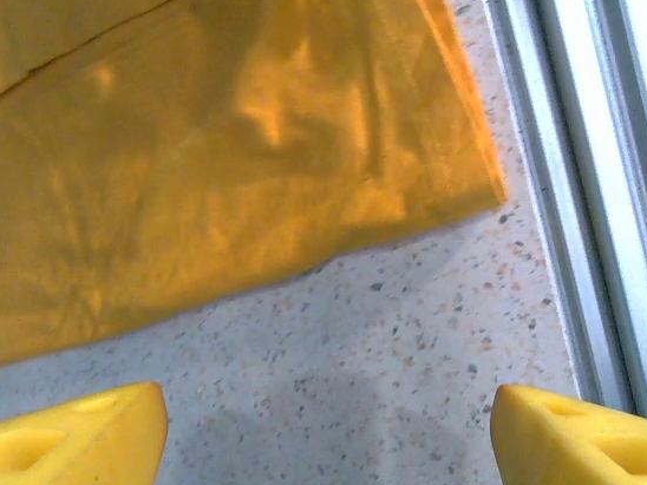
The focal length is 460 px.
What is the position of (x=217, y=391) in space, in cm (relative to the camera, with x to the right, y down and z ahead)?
(-5.0, 7.0, 21.7)

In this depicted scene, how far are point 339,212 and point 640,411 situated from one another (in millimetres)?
125

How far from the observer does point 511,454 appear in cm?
8.5

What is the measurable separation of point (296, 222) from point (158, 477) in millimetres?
160

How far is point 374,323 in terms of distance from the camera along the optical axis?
0.185 m

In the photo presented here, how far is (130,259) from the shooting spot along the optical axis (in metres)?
0.220

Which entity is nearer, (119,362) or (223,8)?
(223,8)

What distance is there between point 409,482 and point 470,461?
2.8 cm

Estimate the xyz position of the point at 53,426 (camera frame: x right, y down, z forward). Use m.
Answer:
(-0.043, 0.029, 0.072)

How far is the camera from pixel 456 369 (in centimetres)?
17.6

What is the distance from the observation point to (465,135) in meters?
0.153

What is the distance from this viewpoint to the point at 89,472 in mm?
66

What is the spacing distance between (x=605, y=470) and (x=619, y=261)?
4.39 inches

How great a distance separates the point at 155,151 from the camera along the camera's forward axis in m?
0.207

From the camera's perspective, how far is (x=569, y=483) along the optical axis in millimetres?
66

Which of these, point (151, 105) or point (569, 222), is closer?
point (569, 222)

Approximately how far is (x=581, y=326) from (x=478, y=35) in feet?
0.351

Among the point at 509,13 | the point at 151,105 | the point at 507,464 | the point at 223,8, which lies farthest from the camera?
the point at 151,105

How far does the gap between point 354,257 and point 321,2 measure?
9.7 cm

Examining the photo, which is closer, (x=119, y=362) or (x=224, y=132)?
(x=224, y=132)

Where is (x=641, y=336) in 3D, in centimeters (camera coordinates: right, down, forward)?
(10.6, 3.1, 15.2)

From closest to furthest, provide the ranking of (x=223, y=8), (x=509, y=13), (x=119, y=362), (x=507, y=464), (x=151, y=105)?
(x=507, y=464)
(x=509, y=13)
(x=223, y=8)
(x=151, y=105)
(x=119, y=362)

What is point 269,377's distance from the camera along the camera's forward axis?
0.674 feet
